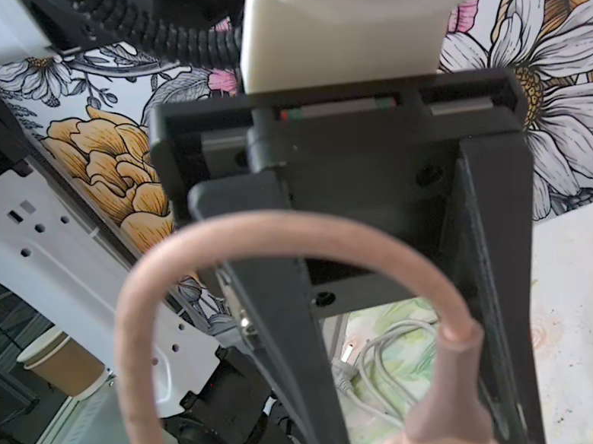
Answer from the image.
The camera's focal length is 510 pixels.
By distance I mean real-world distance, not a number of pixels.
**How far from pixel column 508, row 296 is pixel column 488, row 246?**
Somewhere around 0.013 m.

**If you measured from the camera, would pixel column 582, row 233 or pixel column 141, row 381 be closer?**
Pixel column 141, row 381 is nearer.

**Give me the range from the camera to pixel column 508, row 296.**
It's about 0.114 m away.

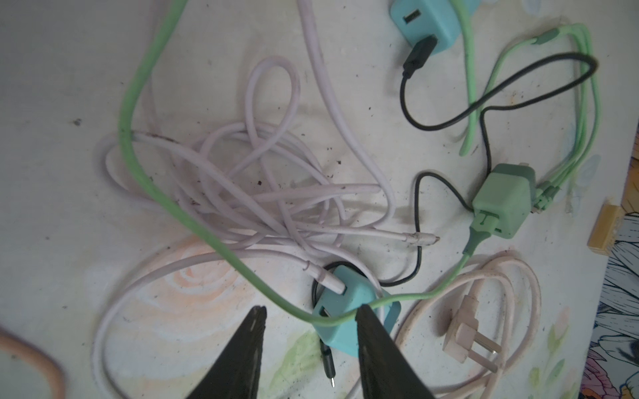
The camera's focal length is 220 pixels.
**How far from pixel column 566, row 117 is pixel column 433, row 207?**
Somewhere around 0.206 m.

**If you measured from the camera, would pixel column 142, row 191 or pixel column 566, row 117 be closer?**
Pixel column 142, row 191 is nearer.

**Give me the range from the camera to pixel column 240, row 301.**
It's about 0.131 m away.

